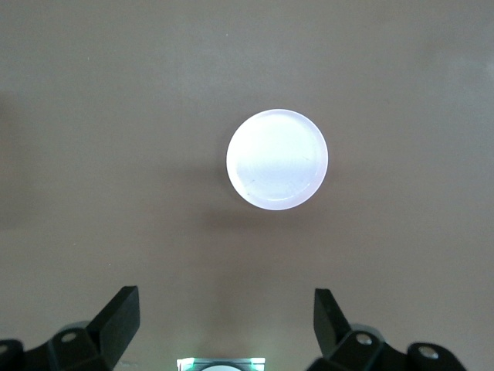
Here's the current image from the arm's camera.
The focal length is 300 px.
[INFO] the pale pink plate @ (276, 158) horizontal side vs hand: right
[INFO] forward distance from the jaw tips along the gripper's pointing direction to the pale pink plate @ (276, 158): 15.9 inches
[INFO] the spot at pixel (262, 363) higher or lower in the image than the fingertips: lower
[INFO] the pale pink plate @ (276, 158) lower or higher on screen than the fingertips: higher
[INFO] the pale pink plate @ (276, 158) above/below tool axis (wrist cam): up by 2.6 inches
